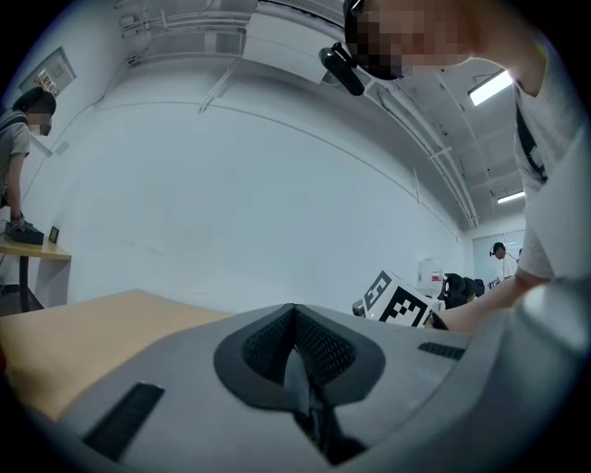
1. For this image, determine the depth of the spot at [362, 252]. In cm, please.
Around 103.2 cm.
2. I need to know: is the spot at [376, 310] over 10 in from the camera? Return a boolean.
False
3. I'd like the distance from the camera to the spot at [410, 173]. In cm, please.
Looks like 169.6 cm.
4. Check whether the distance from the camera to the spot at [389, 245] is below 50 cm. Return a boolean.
False
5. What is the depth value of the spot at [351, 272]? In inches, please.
Its depth is about 37.8 in.
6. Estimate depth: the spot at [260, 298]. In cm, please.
72.2 cm or so.
